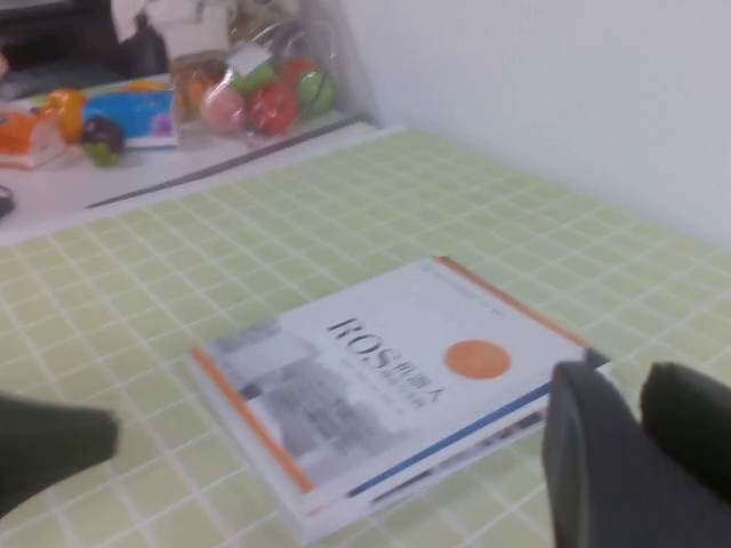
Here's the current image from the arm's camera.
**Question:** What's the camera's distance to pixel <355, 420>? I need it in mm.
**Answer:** Approx. 482 mm

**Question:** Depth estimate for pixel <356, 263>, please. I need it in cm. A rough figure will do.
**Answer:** Approx. 74 cm

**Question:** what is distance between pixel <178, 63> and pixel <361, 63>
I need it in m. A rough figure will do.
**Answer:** Approx. 0.30 m

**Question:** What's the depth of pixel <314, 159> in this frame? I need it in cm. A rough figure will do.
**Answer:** Approx. 101 cm

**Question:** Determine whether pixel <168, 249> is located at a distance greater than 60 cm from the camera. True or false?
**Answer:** True

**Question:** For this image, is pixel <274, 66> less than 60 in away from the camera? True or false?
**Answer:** True

